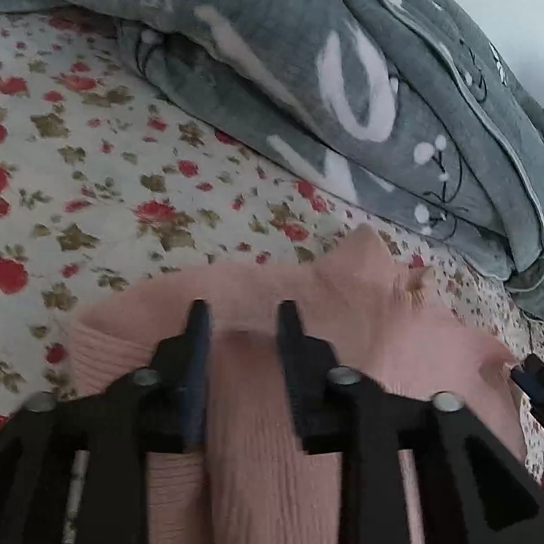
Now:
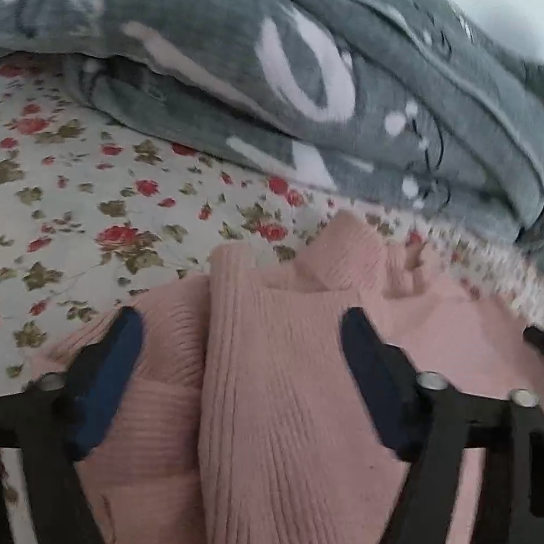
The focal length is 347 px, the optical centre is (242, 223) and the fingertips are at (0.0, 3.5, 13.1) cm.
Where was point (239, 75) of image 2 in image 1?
[296, 80]
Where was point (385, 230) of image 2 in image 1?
[394, 250]
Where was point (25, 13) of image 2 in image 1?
out of view
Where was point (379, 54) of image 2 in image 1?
[423, 85]
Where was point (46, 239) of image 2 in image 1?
[85, 202]
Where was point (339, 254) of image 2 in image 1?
[354, 266]
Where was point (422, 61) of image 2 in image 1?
[460, 99]
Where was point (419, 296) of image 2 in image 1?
[416, 317]
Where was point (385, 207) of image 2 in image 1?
[396, 228]
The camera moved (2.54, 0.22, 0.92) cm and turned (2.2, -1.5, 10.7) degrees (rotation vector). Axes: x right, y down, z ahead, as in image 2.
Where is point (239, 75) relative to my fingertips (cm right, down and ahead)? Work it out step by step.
Same point in image 1: (296, 80)
Lens distortion: small
Without the rotation = (296, 80) rotated by (-2.2, 1.5, -10.7) degrees = (278, 87)
Shift in x = 278 − 239 = 39 px
Pixels from centre = 278 − 242 = 36 px
Depth = (focal length × move right − pixels from centre × move ahead) / shift = (347 × 2.54 − 36 × 0.92) / 39 = (881.38 − 33.12) / 39 = 848.26 / 39 = 21.8 cm
Right of the camera ≈ -0.2 cm
Down from the camera ≈ -9.9 cm
From the fingertips = (right, down, depth) − fingertips = (-0.2, -9.9, 21.8) − (0.0, 3.5, 13.1) = (-0.2, -13.4, 8.7) cm
Between the fingers? no
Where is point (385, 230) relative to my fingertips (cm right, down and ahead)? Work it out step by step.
Same point in image 1: (394, 250)
Lens distortion: too large to triangulate
Depth ≈ 29.0 cm
Right of the camera ≈ 12.7 cm
Down from the camera ≈ 0.6 cm
From the fingertips = (right, down, depth) − fingertips = (12.7, 0.6, 29.0) − (0.0, 3.5, 13.1) = (12.7, -2.9, 15.9) cm
Between the fingers? no
